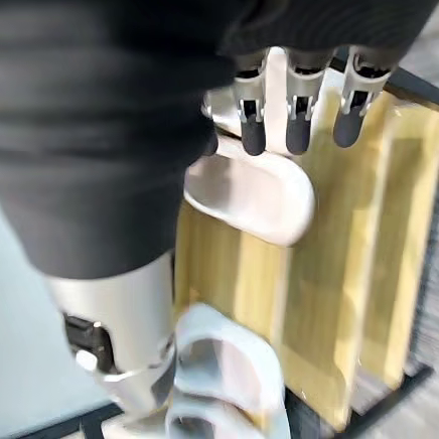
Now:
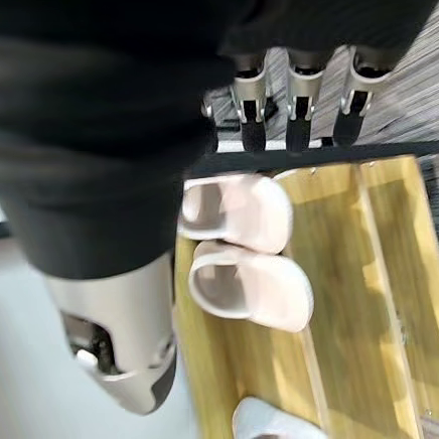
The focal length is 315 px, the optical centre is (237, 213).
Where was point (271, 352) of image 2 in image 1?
[240, 264]
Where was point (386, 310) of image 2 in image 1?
[362, 258]
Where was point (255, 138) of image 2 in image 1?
on the gripper
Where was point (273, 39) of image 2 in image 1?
on the gripper
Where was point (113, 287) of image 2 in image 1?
on the gripper
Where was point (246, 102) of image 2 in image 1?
on the gripper
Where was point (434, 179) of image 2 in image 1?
out of view
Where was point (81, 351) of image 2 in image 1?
on the gripper
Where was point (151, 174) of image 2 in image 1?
on the gripper
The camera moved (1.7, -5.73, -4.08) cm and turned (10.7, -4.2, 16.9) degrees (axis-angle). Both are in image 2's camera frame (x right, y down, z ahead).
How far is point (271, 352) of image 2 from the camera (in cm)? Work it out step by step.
Same point in image 1: (240, 264)
Lens distortion: small
Corrected for the turn = (240, 264) rotated by (-10.7, 4.2, -16.9) degrees = (288, 320)
Disparity in y = 320 - 352 = -32 px
Pixels from centre = 320 - 213 = 107 px
Depth = (focal length · move down - pixels from centre · move ahead) / disparity = (315 · (-5.73) - 107 · (-4.08)) / (-32) = (-1804.95 - (-436.56)) / (-32) = -1368.39 / (-32) = 42.8 cm
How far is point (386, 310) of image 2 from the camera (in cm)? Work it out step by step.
Same point in image 1: (362, 258)
Lens distortion: small
Corrected for the turn = (362, 258) rotated by (-10.7, 4.2, -16.9) degrees = (412, 277)
Disparity in y = 277 - 310 = -33 px
Pixels from centre = 277 - 213 = 64 px
Depth = (focal length · move down - pixels from centre · move ahead) / disparity = (315 · (-5.73) - 64 · (-4.08)) / (-33) = (-1804.95 - (-261.12)) / (-33) = -1543.83 / (-33) = 46.8 cm
